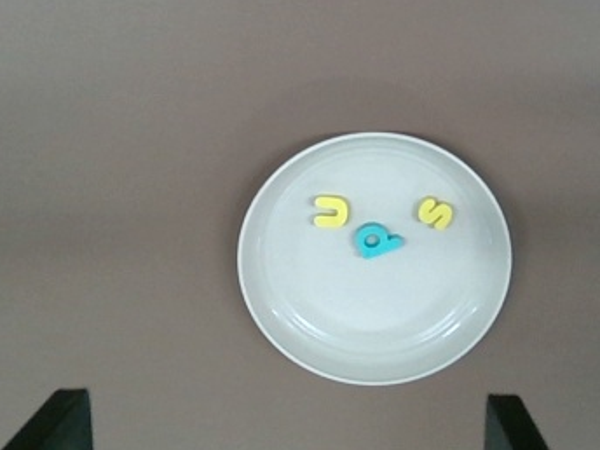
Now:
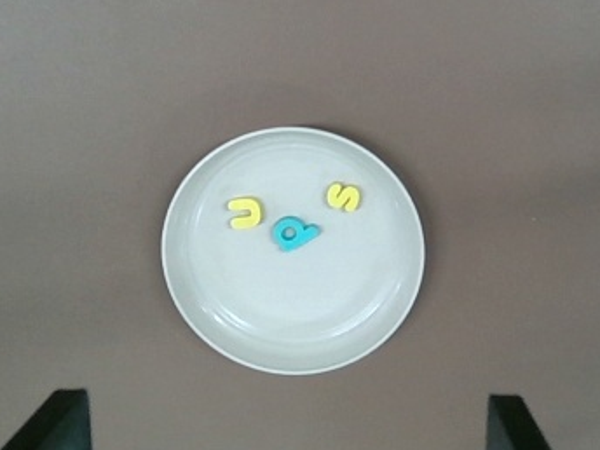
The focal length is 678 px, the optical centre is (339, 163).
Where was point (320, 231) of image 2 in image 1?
[403, 243]
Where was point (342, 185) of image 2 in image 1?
[436, 201]
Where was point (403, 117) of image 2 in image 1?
[513, 142]
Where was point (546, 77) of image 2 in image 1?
out of view
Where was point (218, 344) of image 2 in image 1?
[279, 340]
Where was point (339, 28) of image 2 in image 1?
[467, 39]
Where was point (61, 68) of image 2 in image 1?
[168, 31]
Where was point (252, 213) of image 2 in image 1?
[338, 213]
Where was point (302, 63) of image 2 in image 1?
[421, 69]
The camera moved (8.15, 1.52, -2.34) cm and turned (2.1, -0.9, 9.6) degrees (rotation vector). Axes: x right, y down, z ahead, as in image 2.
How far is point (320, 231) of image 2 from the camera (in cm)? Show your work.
In image 1: (403, 243)
Lens distortion: small
Without the rotation = (403, 243) rotated by (-2.1, 0.9, -9.6) degrees = (429, 256)
Shift in x = 429 - 320 = 109 px
Pixels from centre = 429 - 339 = 90 px
Depth = (focal length × move right - pixels from centre × move ahead) / shift = (678 × 8.15 - 90 × (-2.34)) / 109 = (5525.7 - (-210.6)) / 109 = 5736.3 / 109 = 52.6 cm
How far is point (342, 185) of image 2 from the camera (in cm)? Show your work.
In image 1: (436, 201)
Lens distortion: small
Without the rotation = (436, 201) rotated by (-2.1, 0.9, -9.6) degrees = (454, 208)
Shift in x = 454 - 342 = 112 px
Pixels from centre = 454 - 339 = 115 px
Depth = (focal length × move right - pixels from centre × move ahead) / shift = (678 × 8.15 - 115 × (-2.34)) / 112 = (5525.7 - (-269.1)) / 112 = 5794.8 / 112 = 51.7 cm
